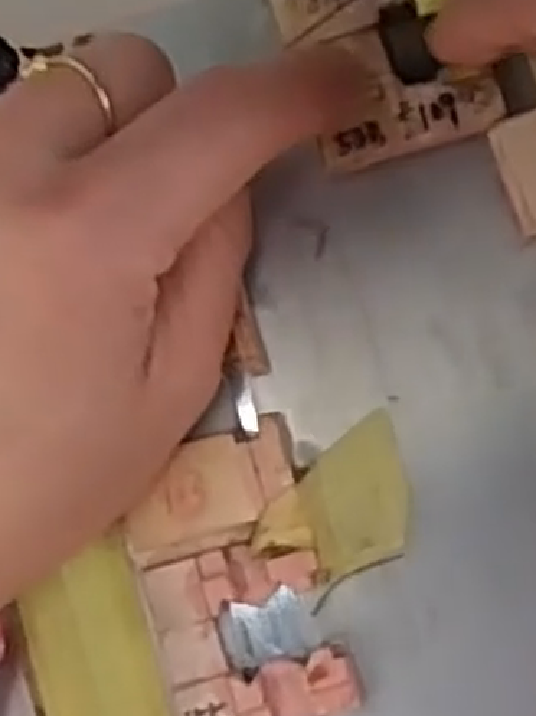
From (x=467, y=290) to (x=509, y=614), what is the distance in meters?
0.07

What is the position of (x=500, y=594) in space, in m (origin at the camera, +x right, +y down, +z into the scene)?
(0.046, 0.047, 0.212)

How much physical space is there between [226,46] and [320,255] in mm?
45

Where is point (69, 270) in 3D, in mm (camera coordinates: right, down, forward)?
(-30, -13, 170)

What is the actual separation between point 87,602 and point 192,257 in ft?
0.24

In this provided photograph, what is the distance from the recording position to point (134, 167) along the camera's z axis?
0.18 m

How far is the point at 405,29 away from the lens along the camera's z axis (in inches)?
8.64

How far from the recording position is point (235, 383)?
8.89 inches

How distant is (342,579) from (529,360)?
0.189 feet

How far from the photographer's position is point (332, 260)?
0.23m

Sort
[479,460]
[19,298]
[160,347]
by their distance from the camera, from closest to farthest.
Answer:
[19,298] < [160,347] < [479,460]

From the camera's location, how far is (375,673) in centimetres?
21.3

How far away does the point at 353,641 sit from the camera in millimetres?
216

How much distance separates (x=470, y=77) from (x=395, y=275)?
0.04 meters

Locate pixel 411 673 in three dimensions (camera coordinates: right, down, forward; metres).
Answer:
(0.028, 0.063, 0.212)

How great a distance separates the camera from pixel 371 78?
220 millimetres

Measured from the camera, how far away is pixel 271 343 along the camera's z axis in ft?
0.73

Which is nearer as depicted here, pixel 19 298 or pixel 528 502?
pixel 19 298

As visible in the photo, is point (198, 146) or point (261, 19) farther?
point (261, 19)

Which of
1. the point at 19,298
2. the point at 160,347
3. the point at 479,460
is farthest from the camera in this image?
the point at 479,460

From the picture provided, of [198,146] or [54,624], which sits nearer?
[198,146]

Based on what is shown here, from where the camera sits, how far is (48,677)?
0.22m
